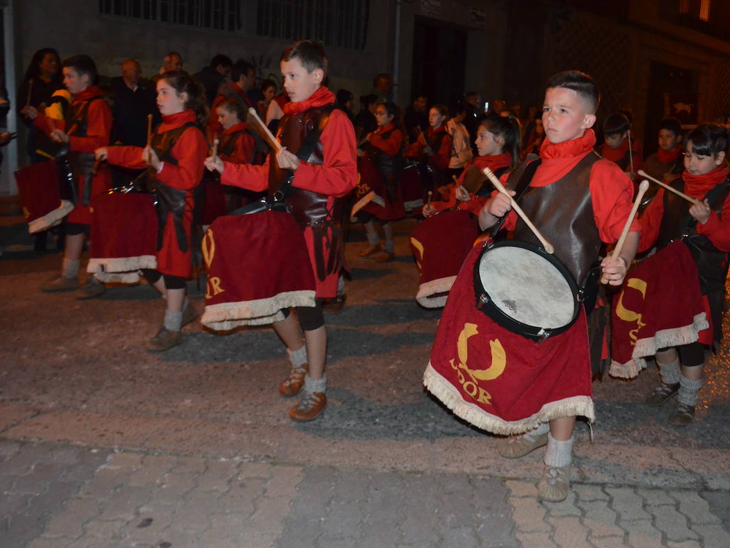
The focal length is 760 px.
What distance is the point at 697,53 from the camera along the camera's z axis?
82.0 feet

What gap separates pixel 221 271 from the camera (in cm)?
394

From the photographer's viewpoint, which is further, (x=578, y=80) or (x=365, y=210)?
(x=365, y=210)

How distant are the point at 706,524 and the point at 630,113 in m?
7.44

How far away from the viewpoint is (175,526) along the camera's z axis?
10.1 ft

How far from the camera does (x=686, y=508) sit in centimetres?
332

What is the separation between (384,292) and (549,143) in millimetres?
4092

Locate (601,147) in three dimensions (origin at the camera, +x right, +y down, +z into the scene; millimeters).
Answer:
(2608, -1388, 8237)

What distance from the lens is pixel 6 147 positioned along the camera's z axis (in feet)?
33.9

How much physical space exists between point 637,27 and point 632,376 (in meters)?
20.1

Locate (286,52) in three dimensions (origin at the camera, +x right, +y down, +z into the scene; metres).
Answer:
(-0.40, -1.13, 3.91)

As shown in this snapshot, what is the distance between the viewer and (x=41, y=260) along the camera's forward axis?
7908 mm

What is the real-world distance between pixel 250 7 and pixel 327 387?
1006 cm

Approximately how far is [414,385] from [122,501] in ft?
6.68

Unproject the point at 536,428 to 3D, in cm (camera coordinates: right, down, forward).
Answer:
(86, 77, 377)

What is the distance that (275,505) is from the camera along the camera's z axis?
3256 millimetres

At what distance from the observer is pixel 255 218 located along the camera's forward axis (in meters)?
3.89

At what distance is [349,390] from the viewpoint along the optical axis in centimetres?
466

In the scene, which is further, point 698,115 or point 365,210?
point 698,115

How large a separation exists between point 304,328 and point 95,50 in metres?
8.50

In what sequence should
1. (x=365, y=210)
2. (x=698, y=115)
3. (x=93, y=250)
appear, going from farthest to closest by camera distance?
(x=698, y=115)
(x=365, y=210)
(x=93, y=250)

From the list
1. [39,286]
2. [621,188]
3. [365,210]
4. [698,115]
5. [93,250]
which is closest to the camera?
[621,188]

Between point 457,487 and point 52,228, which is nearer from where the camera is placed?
point 457,487
